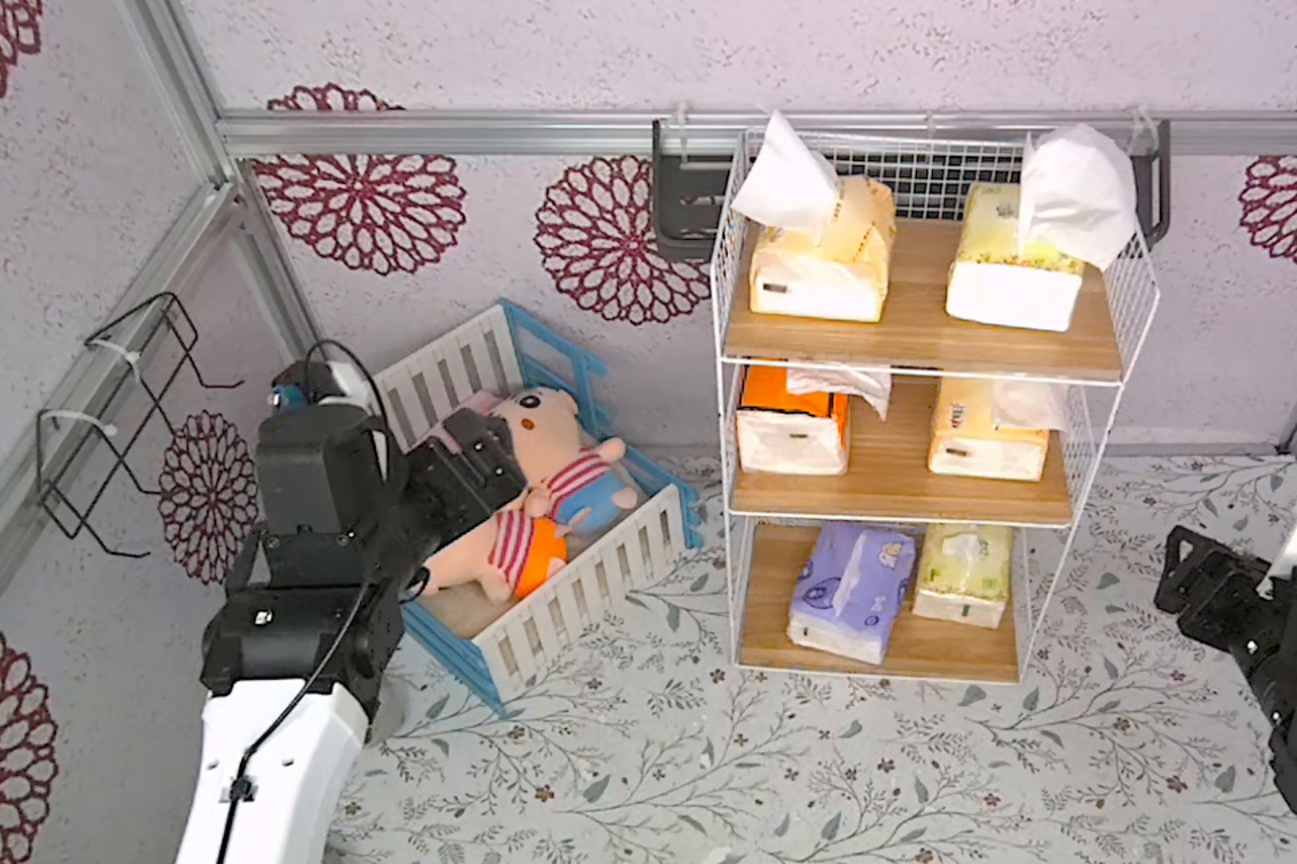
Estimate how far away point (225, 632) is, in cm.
50.0
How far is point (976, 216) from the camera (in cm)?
75.9
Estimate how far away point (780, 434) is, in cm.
83.8
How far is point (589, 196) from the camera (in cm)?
102.5
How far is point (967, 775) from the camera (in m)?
0.965
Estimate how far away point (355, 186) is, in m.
1.009
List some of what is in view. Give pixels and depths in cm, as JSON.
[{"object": "orange tissue pack", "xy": [792, 419], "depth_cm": 83.1}, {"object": "pale yellow tissue pack", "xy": [1000, 428], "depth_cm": 83.7}, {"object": "yellow-green tissue box", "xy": [1025, 248], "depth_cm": 71.7}]
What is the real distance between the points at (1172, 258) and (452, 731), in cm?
91.8
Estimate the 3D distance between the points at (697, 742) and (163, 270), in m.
0.648
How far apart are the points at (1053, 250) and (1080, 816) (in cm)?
52.5
